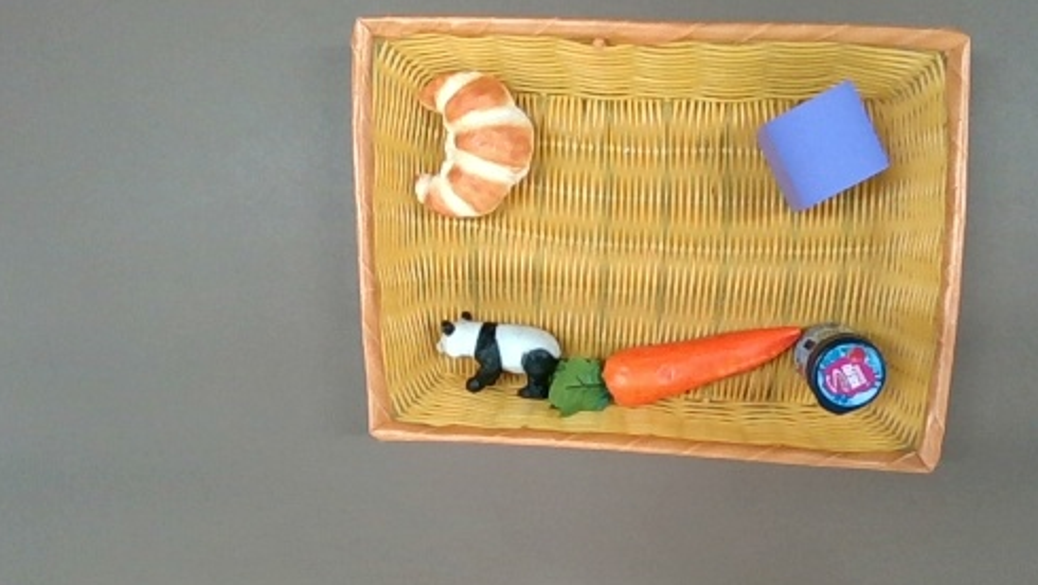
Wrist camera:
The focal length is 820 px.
Operator: If the two objects switched spots, which would shift right in the camera's view, the carrot or the purple block located at (822, 149)?
Robot: The carrot.
Operator: To crop the purple block located at (822, 149) out of this picture while leaving the croissant in, which edge, right or left, should the crop come from?
Robot: Right.
